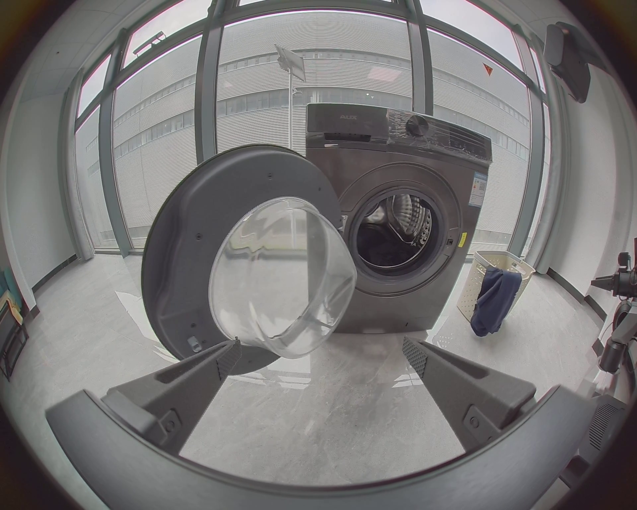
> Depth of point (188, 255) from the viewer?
about 173 mm
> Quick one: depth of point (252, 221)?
about 233 mm
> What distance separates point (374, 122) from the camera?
about 361 mm
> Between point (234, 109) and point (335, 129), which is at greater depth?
point (234, 109)
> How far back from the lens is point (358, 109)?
about 353 mm
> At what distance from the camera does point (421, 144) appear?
about 370 mm
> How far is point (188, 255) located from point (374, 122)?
about 485 mm
